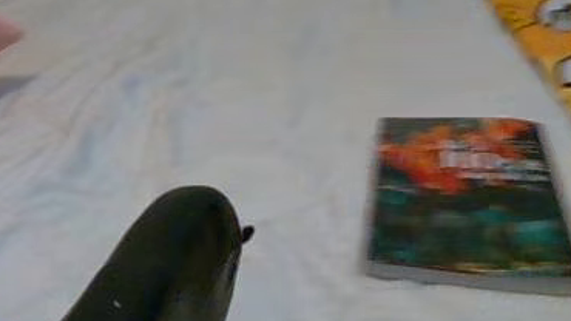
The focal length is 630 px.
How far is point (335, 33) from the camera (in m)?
0.805
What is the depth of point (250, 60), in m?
0.725
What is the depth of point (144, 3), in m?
0.941
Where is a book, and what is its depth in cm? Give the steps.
Location: (463, 198)
Opposite edges: (373, 195), (563, 208)
Size in pixels = sqrt((563 - 373)^2 + (208 - 195)^2) = 190 px
True size: about 13.4 cm
Depth = focal length * true size / size in pixels = 630 * 13.4 / 190 = 44.4 cm
